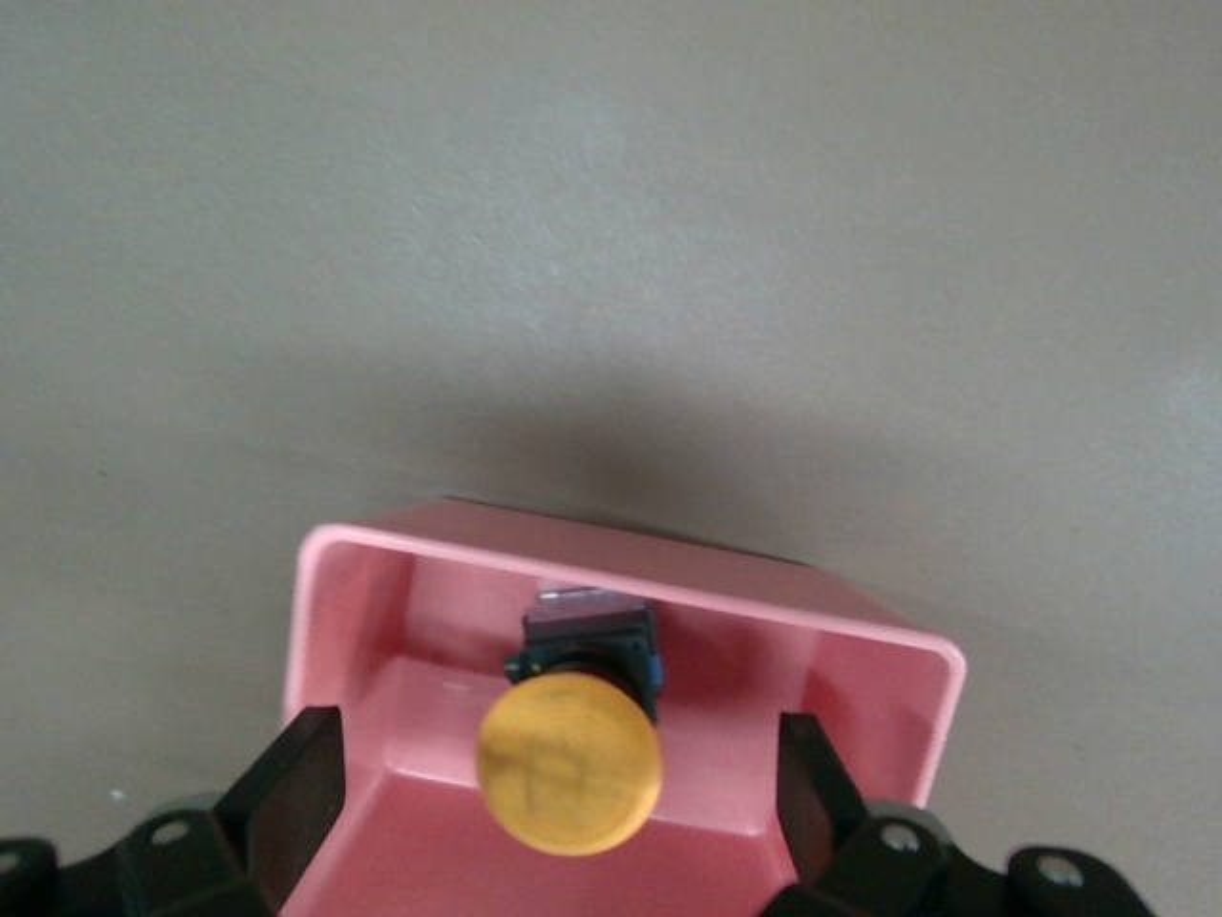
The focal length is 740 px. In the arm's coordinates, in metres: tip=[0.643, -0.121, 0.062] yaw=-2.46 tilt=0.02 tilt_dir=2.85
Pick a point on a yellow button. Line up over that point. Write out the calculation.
Yellow button: pixel (568, 765)
Going straight down, the gripper lands at: (567, 730)
Offset right in the picture ≈ 0.001 m
Offset up in the picture ≈ 0.000 m
Picture right, in the arm's axes = (cos(yaw), sin(yaw)) = (cos(-2.46), sin(-2.46)) = (-0.777, -0.630)
Picture up, in the arm's axes = (-sin(yaw), cos(yaw)) = (0.630, -0.777)
Move = offset right · picture right + offset up · picture up = 0.001 · (-0.777, -0.630) + 0.000 · (0.630, -0.777) = (-0.001, -0.001) m
Target = tip + move = (0.643, -0.121) + (-0.001, -0.001) = (0.642, -0.122) m
Distance to move = √((-0.001)² + (-0.001)²) = 0.001 m
Lined up to begin with (within 0.02 m)? 0.001 < 0.02, so yes
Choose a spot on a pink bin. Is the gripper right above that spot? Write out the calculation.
Pink bin: pixel (344, 629)
Going straight down, the gripper lands at: (567, 730)
Offset right in the picture ≈ -0.053 m
Offset up in the picture ≈ 0.019 m
Picture right, in the arm's axes = (cos(yaw), sin(yaw)) = (cos(-2.46), sin(-2.46)) = (-0.777, -0.630)
Picture up, in the arm's axes = (-sin(yaw), cos(yaw)) = (0.630, -0.777)
Move = offset right · picture right + offset up · picture up = -0.053 · (-0.777, -0.630) + 0.019 · (0.630, -0.777) = (0.053, 0.019) m
Target = tip + move = (0.643, -0.121) + (0.053, 0.019) = (0.696, -0.102) m
Distance to move = √(0.053² + 0.019²) = 0.056 m
Lined up (within 0.02 m)? 0.056 ≥ 0.02, so no
